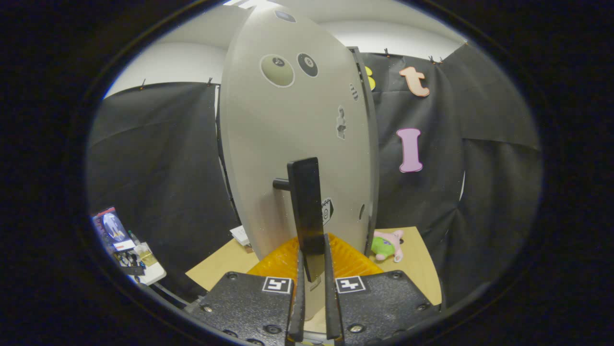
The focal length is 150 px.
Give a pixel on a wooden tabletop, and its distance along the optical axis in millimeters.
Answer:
(220, 264), 599 millimeters

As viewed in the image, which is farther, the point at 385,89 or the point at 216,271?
the point at 385,89

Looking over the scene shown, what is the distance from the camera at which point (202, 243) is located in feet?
3.01

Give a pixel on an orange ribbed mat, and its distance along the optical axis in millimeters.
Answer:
(352,259), 93 millimeters

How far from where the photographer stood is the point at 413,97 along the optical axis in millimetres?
716

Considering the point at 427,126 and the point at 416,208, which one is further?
the point at 416,208

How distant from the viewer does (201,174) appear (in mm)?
961

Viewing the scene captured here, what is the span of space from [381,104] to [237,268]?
54.27 inches

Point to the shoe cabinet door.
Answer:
[288,144]

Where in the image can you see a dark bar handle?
(306, 206)

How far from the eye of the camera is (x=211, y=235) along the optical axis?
98.5cm

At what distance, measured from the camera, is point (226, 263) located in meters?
0.62

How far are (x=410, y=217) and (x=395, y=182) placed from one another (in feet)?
1.16

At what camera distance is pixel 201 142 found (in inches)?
37.59

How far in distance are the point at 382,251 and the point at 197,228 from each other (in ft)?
4.23

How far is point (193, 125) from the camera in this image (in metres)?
0.87

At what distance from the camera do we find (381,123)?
85.2cm

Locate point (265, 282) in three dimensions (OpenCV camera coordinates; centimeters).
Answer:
(-2.5, 6.7, 6.1)

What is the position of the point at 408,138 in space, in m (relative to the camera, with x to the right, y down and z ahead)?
(0.616, -0.264, 0.813)

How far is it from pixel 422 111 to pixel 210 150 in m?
1.58

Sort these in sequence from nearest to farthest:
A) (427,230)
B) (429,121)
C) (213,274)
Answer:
(213,274), (429,121), (427,230)
